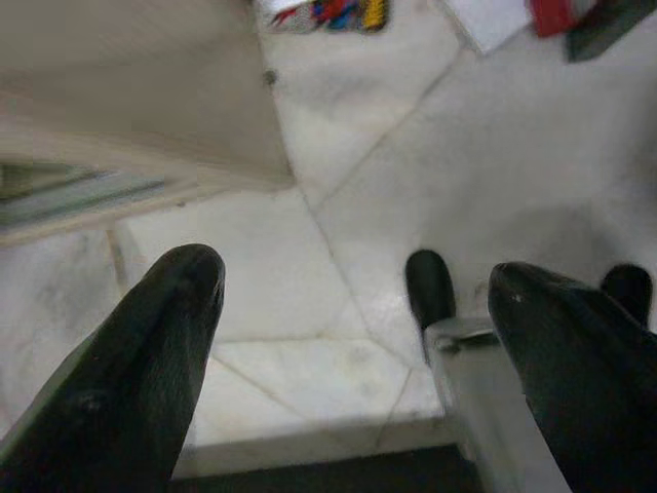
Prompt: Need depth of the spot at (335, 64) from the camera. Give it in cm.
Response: Close to 62.1 centimetres.

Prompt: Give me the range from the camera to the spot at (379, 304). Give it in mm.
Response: It's about 650 millimetres away.

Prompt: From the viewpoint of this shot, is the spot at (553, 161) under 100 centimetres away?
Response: yes

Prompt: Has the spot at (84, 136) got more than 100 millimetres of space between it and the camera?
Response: yes

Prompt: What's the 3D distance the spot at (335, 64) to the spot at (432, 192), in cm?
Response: That's roughly 24.2 centimetres.

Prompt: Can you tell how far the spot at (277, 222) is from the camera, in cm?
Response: About 66.4 centimetres.

